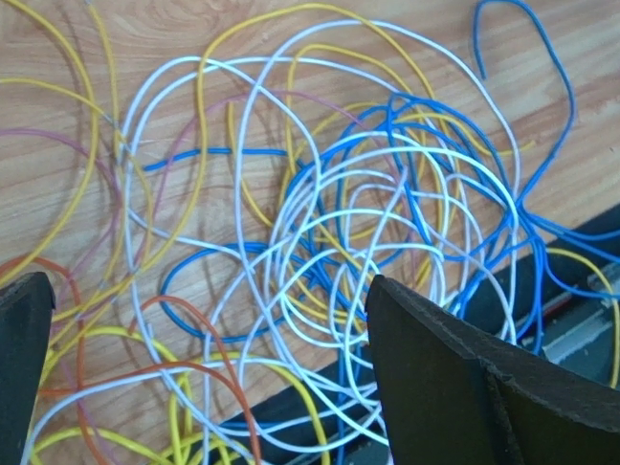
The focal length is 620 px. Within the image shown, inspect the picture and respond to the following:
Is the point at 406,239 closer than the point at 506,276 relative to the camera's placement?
Yes

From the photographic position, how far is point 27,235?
0.703 ft

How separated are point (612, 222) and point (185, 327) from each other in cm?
27.6

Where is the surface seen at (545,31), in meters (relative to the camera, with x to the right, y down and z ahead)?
(0.131, -0.114, 0.371)

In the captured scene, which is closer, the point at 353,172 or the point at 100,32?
the point at 100,32

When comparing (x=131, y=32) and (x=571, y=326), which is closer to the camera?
(x=131, y=32)

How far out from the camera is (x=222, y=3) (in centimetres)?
26.3

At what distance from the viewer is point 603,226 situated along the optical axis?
389 millimetres

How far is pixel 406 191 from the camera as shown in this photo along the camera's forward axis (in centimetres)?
27.0

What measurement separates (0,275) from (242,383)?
0.104 m

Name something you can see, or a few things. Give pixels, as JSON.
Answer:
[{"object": "cables", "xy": [338, 211]}]

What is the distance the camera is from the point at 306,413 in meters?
0.273

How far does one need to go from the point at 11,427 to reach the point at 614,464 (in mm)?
98

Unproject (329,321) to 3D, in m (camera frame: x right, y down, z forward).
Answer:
(0.007, 0.038, 0.273)

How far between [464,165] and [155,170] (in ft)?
0.535

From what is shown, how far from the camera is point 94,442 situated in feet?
0.722

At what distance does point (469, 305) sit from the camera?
1.070 feet

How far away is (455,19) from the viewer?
33.5 cm
